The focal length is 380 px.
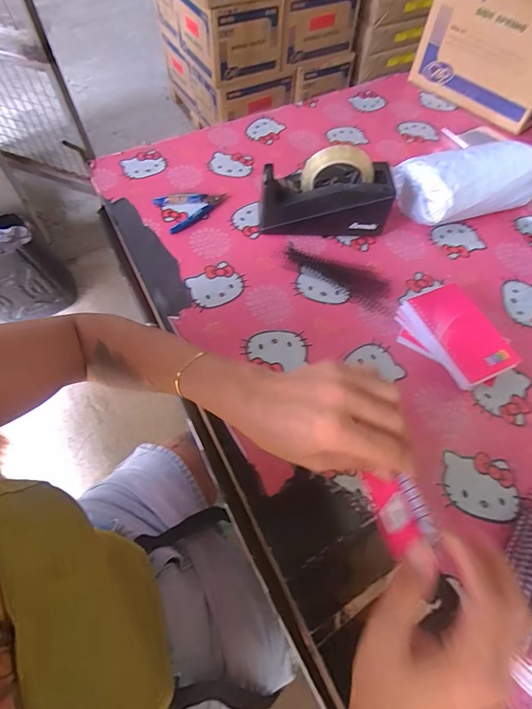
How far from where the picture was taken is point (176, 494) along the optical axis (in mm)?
610

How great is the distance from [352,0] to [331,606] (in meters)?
2.465

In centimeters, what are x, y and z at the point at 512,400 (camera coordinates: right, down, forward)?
(31.4, 5.5, 49.9)

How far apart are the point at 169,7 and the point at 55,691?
255.2 centimetres

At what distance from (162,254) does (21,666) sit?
1.627 ft

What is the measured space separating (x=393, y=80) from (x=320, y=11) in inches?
51.03

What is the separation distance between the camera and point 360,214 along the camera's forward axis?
0.572 metres

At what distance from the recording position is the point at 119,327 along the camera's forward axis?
38.7cm

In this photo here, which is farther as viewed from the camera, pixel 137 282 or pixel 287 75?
pixel 287 75

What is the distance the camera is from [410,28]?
6.231 ft

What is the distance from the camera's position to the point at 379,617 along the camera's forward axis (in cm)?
25.6

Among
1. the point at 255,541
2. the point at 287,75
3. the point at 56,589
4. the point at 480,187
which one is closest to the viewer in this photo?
the point at 56,589

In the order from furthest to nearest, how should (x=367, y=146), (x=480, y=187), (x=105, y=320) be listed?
(x=367, y=146) → (x=480, y=187) → (x=105, y=320)

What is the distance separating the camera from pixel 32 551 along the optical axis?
0.832 feet

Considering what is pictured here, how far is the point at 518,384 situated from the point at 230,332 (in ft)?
1.263

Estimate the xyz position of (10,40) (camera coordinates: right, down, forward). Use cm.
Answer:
(-93.4, -115.1, 128.6)

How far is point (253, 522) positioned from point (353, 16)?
2491mm

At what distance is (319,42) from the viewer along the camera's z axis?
5.790ft

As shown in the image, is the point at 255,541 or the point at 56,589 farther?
the point at 255,541

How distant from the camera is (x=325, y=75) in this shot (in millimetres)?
1948

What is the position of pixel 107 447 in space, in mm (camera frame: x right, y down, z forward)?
(-552, 312, 1373)

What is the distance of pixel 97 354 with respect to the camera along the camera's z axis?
377 mm
